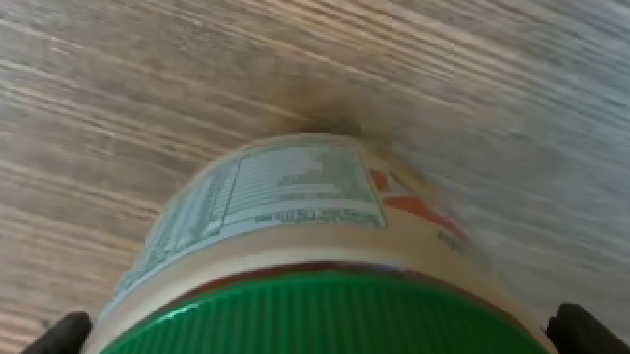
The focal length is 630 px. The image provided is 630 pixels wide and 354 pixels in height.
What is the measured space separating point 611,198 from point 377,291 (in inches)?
4.47

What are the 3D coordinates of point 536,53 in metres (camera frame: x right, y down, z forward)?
(0.050, -0.028, 0.139)

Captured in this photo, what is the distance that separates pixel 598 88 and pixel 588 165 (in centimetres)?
2.1

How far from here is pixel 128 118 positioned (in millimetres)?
145

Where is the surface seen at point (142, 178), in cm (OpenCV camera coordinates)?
(-4.1, 0.0, 15.2)

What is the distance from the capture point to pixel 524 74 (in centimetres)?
14.2

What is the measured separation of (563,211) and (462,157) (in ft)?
0.106

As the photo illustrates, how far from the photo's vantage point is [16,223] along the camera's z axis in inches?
6.20

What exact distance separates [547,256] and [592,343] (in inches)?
3.67

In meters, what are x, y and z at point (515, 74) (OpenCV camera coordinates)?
(0.046, -0.024, 0.142)

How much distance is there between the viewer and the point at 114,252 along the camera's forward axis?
0.162 m

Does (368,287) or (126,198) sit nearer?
(368,287)

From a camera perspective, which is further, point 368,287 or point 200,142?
point 200,142

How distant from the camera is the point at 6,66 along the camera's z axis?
0.451ft

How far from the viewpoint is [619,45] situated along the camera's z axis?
5.48 inches

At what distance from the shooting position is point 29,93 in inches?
5.54

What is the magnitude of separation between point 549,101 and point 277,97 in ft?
0.210

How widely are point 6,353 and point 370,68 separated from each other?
0.126m

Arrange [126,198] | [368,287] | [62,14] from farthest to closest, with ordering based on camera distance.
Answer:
1. [126,198]
2. [62,14]
3. [368,287]

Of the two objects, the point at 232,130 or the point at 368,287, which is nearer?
the point at 368,287

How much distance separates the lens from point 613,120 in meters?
0.148

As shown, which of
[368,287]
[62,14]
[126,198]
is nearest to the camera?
[368,287]

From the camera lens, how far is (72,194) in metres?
0.154
